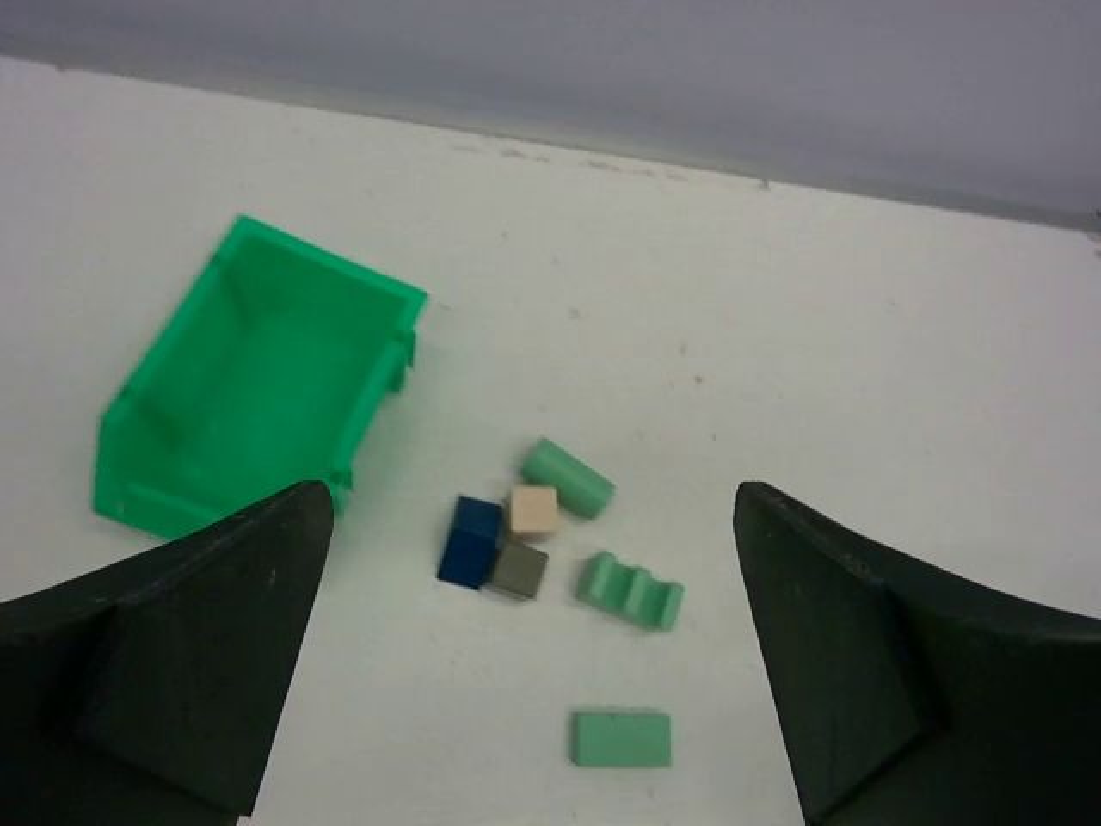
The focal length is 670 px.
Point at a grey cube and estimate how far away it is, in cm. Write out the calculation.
Location: (515, 568)
Edges: (510, 593), (527, 545)
Size in the image = √((527 − 510)² + (593 − 545)²) = 51 px
Real size ≈ 3.0 cm
Depth = focal length × real size / size in the image = 670 × 3.0 / 51 = 39.4 cm
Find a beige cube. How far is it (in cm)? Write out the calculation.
Location: (534, 508)
Edges: (506, 511), (558, 511)
Size in the image = 558 − 506 = 52 px
Real size ≈ 3.2 cm
Depth = focal length × real size / size in the image = 670 × 3.2 / 52 = 41.2 cm
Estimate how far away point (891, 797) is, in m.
0.080
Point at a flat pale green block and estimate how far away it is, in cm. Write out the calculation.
Location: (623, 739)
Edges: (570, 739), (670, 739)
Size in the image = 670 − 570 = 100 px
Real size ≈ 6.1 cm
Depth = focal length × real size / size in the image = 670 × 6.1 / 100 = 40.9 cm
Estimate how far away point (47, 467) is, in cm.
38.0
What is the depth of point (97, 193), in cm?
44.0
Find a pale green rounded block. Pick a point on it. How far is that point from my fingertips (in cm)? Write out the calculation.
Where the fingertips would meet: pixel (524, 529), depth ≈ 14.8 cm
Pale green rounded block: pixel (570, 480), depth ≈ 42.9 cm
Forward = object depth − fingertip depth = 42.9 − 14.8 = 28.1 cm
Right of the fingertips ≈ 1.4 cm
Down from the fingertips ≈ 1.5 cm
Total distance = √(forward² + right² + down²) = √(28.1² + 1.4² + 1.5²) = 28.2 cm
